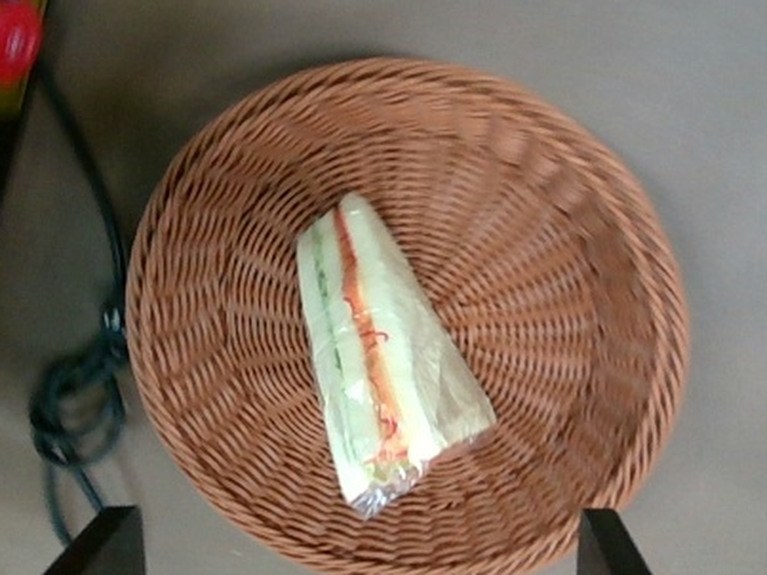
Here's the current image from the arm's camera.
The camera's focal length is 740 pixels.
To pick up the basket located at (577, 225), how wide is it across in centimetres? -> 29.0 centimetres
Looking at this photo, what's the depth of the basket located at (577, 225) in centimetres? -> 38.9 centimetres
